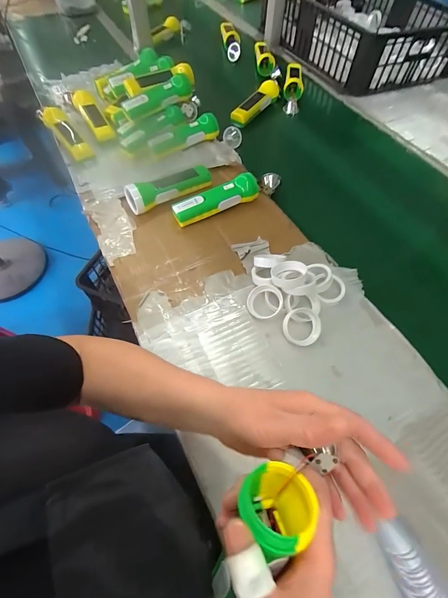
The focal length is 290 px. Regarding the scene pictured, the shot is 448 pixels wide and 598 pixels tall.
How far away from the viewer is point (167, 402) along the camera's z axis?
0.276m

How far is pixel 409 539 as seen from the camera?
29.1 centimetres

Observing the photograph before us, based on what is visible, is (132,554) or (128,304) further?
(128,304)

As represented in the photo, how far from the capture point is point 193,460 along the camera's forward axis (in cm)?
34.0

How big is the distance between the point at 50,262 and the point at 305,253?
135.2 cm

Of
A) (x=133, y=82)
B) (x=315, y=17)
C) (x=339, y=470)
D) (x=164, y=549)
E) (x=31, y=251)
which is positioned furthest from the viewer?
(x=31, y=251)

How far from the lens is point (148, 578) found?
0.601 ft

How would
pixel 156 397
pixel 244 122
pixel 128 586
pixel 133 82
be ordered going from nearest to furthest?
pixel 128 586, pixel 156 397, pixel 133 82, pixel 244 122

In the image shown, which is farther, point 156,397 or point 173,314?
point 173,314

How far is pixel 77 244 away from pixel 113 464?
1928 millimetres

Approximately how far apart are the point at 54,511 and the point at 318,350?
34.0 centimetres

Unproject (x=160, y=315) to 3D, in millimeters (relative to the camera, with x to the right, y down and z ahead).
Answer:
(-95, 26, 442)

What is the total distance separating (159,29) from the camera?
3.217 feet

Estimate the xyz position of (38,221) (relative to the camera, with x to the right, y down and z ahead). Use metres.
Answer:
(-1.090, -0.451, 1.756)

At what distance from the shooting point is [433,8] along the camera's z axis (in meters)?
0.889

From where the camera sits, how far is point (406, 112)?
77.6cm

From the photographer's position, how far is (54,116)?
2.193 feet

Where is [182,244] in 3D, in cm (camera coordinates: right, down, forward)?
(-7.4, -9.7, 52.5)

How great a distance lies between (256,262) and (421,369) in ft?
0.939

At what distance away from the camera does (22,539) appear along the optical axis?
0.480ft

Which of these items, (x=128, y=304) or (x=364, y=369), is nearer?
(x=364, y=369)

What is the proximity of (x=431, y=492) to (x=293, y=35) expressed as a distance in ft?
4.230

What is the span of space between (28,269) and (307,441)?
1.591 meters
